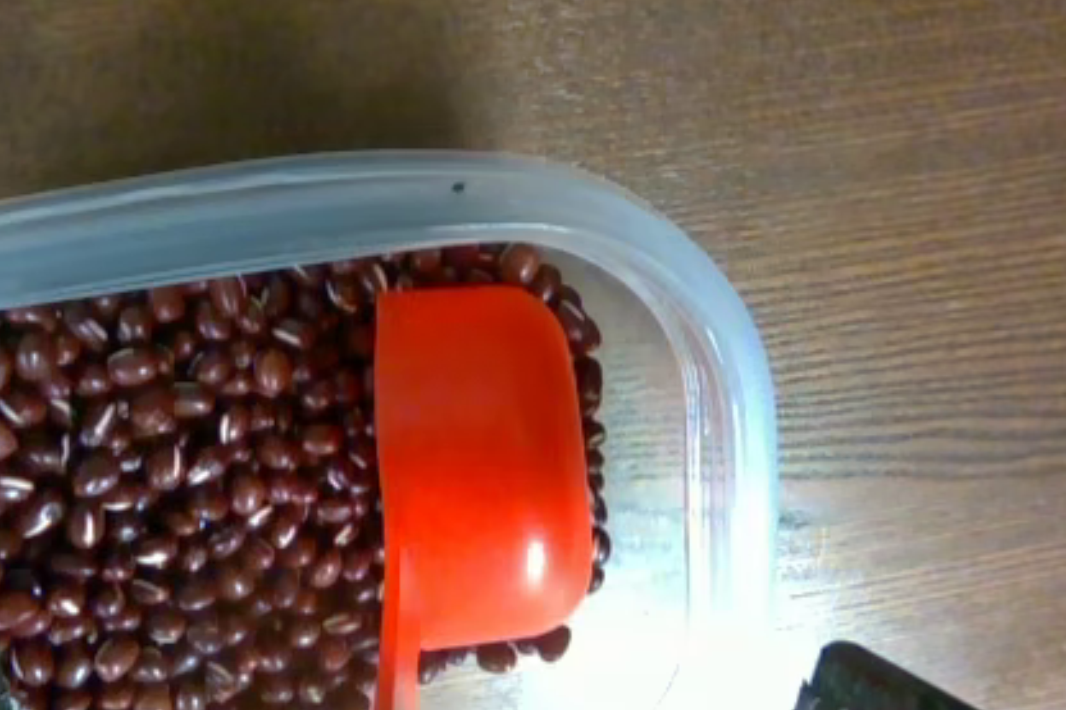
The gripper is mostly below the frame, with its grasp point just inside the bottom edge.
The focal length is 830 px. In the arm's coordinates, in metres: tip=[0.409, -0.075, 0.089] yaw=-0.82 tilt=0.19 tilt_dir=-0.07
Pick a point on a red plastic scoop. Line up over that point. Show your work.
Red plastic scoop: pixel (480, 439)
Spot straight below the gripper: (370, 487)
Error right in the picture ≈ 0.014 m
Error up in the picture ≈ 0.015 m
Picture right, in the arm's axes = (cos(yaw), sin(yaw)) = (cos(-0.82), sin(-0.82)) = (0.682, -0.731)
Picture up, in the arm's axes = (-sin(yaw), cos(yaw)) = (0.731, 0.682)
Move = error right · picture right + error up · picture up = 0.014 · (0.682, -0.731) + 0.015 · (0.731, 0.682) = (0.021, 0.000) m
New position = tip + move = (0.409, -0.075) + (0.021, 0.000) = (0.430, -0.075) m
Length of the move = √(0.021² + 0.000²) = 0.021 m
Lined up before the move (within 0.02 m)? 0.021 ≥ 0.02, so no
